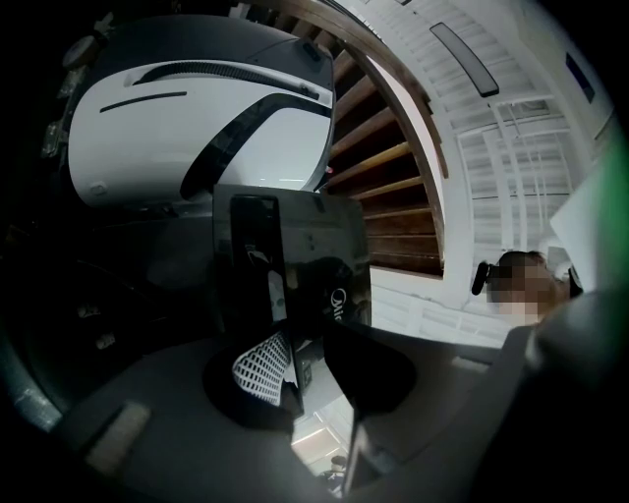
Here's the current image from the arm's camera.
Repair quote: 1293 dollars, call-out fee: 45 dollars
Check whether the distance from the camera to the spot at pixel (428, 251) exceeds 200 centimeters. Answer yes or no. no
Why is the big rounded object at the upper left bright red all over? It isn't red; it's white with black parts.
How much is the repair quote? 1293 dollars
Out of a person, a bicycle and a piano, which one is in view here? Person
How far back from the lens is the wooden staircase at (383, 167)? 122.2 centimeters
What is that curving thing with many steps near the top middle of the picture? It's a wooden staircase.
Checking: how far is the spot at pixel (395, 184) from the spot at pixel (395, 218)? 45.8 centimeters
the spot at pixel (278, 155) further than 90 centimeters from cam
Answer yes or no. no
